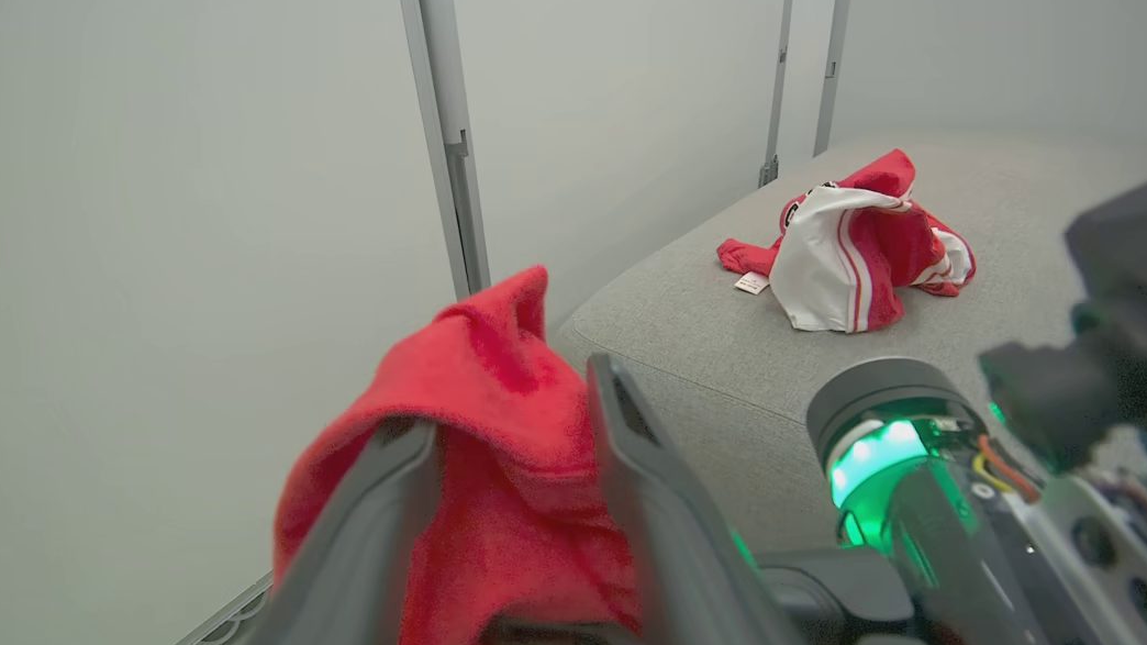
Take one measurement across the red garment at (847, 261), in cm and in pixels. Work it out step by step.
Actual span ≈ 12.9 cm
Endpoints: (813, 188), (879, 328)
Span in pixels = √((879 - 813)² + (328 - 188)²) = 155 px
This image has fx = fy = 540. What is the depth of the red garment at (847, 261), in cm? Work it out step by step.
Distance from the camera = focal length × actual span / span in pixels = 540 × 12.9 / 155 = 44.9 cm
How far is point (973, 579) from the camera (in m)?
0.091
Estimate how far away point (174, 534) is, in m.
0.548
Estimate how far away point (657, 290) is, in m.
0.577
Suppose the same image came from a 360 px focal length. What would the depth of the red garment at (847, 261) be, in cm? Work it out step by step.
Distance from the camera = focal length × actual span / span in pixels = 360 × 12.9 / 155 = 30.0 cm
